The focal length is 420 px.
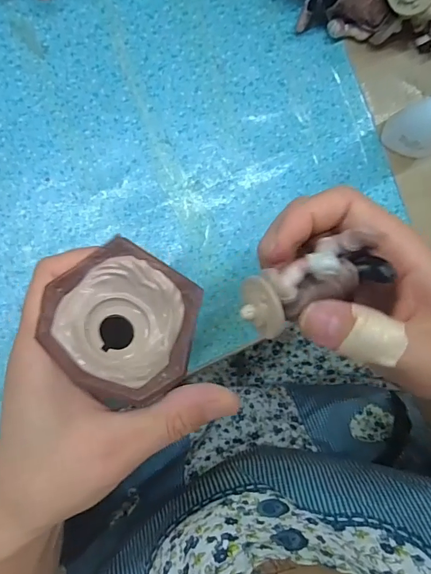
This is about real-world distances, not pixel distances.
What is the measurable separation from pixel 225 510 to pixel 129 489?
21.7cm

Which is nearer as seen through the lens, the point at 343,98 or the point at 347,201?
the point at 347,201

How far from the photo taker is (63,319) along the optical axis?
0.561ft

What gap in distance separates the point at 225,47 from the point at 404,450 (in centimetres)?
35.1

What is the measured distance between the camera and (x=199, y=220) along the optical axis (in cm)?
26.9

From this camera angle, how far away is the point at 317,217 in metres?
0.183

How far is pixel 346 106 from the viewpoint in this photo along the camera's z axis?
0.283m

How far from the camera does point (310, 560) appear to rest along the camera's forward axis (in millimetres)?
172

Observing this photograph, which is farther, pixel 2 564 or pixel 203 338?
pixel 203 338

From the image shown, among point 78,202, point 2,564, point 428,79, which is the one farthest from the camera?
point 428,79

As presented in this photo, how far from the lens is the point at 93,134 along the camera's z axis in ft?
0.845

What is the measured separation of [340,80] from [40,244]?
21.6cm

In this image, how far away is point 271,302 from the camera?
17.0 cm

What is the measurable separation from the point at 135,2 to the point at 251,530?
11.80 inches

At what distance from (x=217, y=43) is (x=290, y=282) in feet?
0.594

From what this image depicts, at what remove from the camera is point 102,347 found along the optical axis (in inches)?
6.88

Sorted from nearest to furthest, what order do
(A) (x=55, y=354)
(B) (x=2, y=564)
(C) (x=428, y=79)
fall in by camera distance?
(A) (x=55, y=354)
(B) (x=2, y=564)
(C) (x=428, y=79)

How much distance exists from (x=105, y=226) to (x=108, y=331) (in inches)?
3.92

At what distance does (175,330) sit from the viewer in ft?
0.592

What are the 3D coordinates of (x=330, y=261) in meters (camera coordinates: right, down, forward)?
(0.044, -0.010, 0.169)

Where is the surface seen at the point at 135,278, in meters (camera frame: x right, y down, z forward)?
(-0.035, -0.003, 0.181)

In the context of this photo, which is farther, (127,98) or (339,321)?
(127,98)

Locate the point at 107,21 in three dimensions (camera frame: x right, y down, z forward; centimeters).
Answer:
(-6.5, -15.9, 25.9)
